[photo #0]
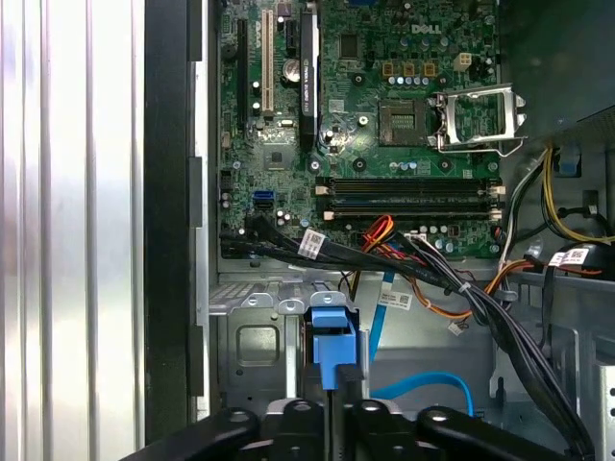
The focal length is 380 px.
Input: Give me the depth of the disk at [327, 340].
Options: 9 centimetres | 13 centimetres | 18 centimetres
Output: 18 centimetres
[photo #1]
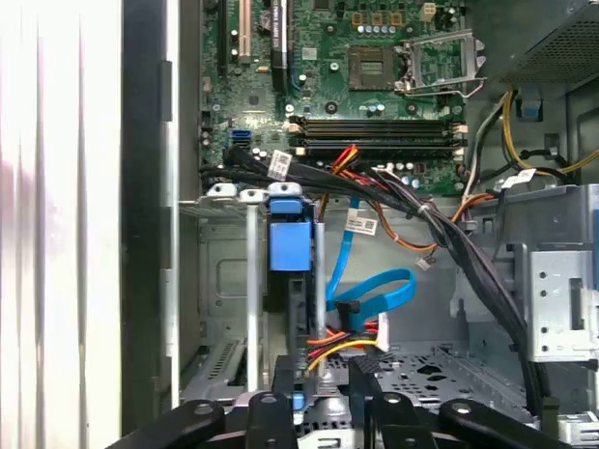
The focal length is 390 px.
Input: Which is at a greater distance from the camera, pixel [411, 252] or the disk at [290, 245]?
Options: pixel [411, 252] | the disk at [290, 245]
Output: pixel [411, 252]
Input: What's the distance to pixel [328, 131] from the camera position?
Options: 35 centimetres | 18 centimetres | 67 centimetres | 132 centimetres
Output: 35 centimetres
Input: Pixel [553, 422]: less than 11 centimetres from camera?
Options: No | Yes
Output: No
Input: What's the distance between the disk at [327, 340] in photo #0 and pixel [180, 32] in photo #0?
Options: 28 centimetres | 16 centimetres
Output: 16 centimetres
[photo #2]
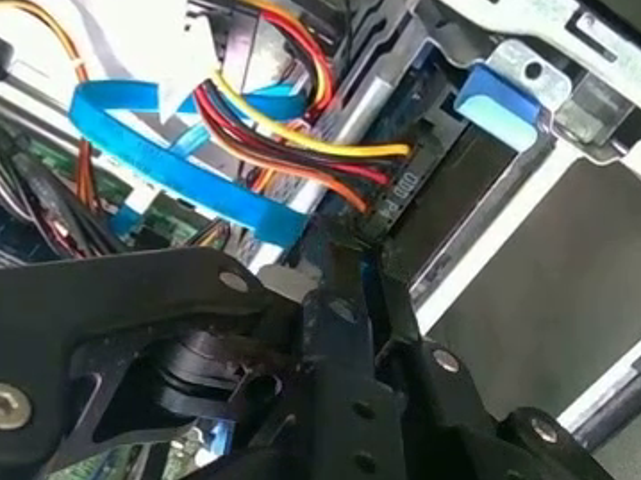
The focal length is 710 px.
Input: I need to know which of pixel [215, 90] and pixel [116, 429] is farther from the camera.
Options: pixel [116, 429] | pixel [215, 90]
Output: pixel [215, 90]
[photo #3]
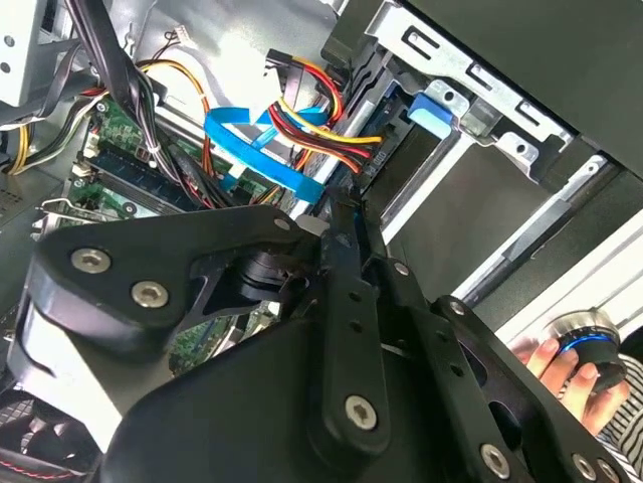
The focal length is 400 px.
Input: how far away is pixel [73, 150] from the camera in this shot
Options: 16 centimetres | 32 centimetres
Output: 32 centimetres
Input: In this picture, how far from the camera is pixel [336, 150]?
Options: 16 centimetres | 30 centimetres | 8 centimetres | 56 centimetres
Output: 16 centimetres
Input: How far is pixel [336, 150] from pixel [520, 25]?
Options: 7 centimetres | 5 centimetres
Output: 7 centimetres
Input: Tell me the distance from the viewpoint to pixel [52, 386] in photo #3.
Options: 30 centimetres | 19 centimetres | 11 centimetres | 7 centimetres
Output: 7 centimetres
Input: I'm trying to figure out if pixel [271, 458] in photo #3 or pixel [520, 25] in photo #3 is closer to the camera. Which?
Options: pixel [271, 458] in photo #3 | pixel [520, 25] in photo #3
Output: pixel [271, 458] in photo #3
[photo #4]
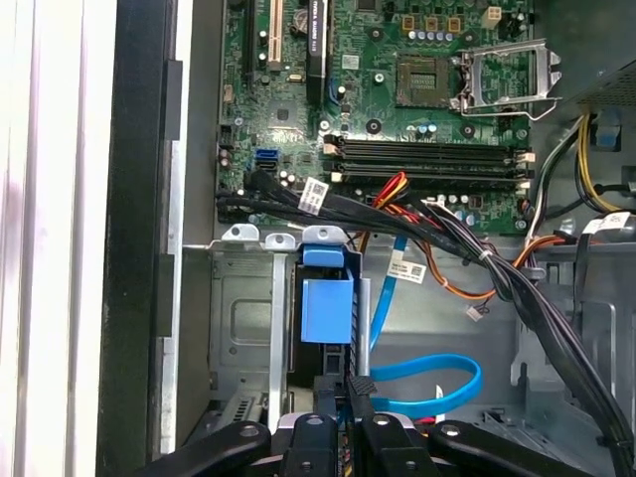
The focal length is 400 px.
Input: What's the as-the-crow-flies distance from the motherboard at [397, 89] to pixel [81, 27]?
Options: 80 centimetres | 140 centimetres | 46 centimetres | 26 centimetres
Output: 26 centimetres
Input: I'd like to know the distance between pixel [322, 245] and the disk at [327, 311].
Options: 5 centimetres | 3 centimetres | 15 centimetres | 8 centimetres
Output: 3 centimetres
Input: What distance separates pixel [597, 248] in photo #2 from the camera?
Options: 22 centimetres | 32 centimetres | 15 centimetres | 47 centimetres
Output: 22 centimetres
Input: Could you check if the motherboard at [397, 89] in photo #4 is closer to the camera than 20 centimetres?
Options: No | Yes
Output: No
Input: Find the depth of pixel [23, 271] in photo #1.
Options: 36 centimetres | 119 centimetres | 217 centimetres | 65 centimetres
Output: 36 centimetres
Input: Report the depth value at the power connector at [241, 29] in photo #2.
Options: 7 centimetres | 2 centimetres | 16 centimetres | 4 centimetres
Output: 16 centimetres
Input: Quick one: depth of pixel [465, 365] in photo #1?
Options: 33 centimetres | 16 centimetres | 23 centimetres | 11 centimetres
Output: 33 centimetres
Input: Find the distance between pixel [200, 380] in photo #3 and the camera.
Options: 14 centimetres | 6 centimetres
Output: 6 centimetres
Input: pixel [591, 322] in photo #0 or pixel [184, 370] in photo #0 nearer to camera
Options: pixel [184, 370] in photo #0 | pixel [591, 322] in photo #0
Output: pixel [184, 370] in photo #0
